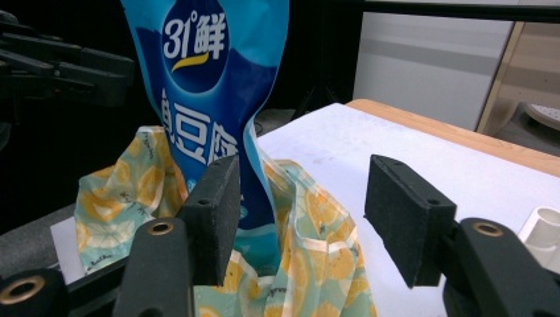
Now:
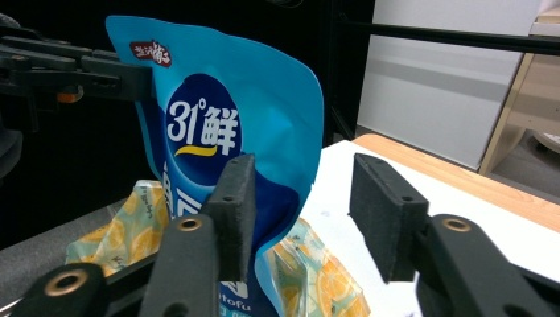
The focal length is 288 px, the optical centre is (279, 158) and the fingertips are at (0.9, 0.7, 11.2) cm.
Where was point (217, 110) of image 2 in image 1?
[207, 17]
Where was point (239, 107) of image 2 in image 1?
[226, 9]
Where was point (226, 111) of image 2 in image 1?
[215, 17]
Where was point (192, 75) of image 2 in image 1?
out of view
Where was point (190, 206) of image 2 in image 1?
[188, 117]
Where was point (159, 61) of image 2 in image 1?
out of view
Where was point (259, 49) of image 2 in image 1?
out of view
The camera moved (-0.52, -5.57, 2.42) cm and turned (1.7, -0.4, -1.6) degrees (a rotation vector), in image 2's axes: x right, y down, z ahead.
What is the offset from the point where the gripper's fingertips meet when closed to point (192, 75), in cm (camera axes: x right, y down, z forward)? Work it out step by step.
In image 1: out of view, so can't triangulate
Depth by eye ≈ 16.7 cm
Right of the camera = (x − centre x) × depth / focal length = (192 − 279) × 16.7 / 288 = -5.0 cm
Down from the camera = (y − centre y) × depth / focal length = (75 − 158) × 16.7 / 288 = -4.8 cm
Offset = (right, down, depth) − fingertips = (-5.0, -4.8, 16.7) − (0.9, 0.7, 11.2) = (-5.9, -5.5, 5.5) cm
Would closing now pinch that exact spot? no
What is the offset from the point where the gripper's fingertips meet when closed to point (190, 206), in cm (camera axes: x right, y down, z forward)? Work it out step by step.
In image 1: (188, 117)
Lens distortion: small
With the camera's turn undone = (188, 117) rotated by (-1.7, 0.4, 1.6) degrees = (192, 123)
Disparity in y = 123 − 206 = -83 px
Pixels from centre = 123 − 158 = -35 px
Depth = (focal length × move down − pixels from centre × move ahead) / disparity = (288 × (-5.57) − (-35) × 2.42) / (-83) = (-1604.16 − (-84.7)) / (-83) = -1519.46 / (-83) = 18.3 cm
Right of the camera = (x − centre x) × depth / focal length = (190 − 279) × 18.3 / 288 = -5.7 cm
Down from the camera = (y − centre y) × depth / focal length = (206 − 158) × 18.3 / 288 = 3.1 cm
Offset = (right, down, depth) − fingertips = (-5.7, 3.1, 18.3) − (0.9, 0.7, 11.2) = (-6.6, 2.4, 7.1) cm
Would closing now pinch that exact spot? no
